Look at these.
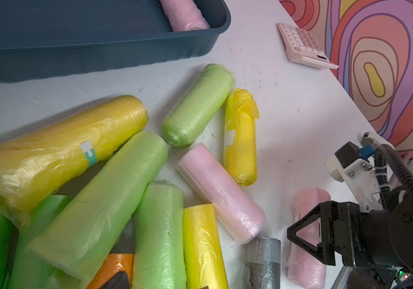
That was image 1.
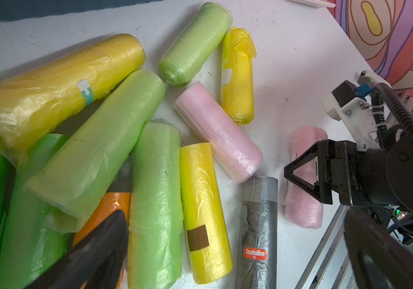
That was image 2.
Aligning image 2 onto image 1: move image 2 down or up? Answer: Down.
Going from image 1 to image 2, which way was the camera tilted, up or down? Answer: Down.
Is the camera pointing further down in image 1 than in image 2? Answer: No.
